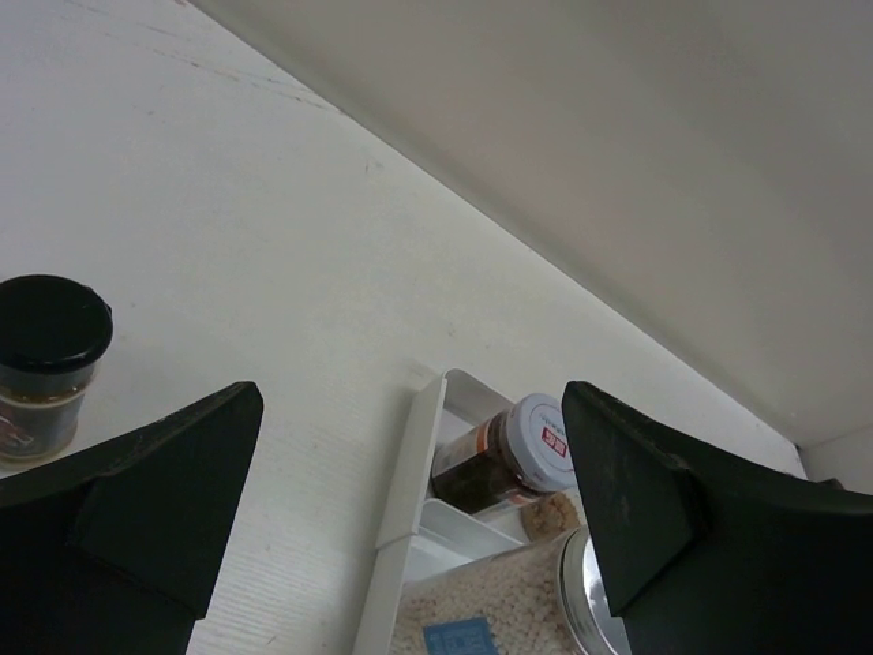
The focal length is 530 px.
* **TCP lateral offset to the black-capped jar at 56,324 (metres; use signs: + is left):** +0.126
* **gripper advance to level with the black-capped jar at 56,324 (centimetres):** 3.9
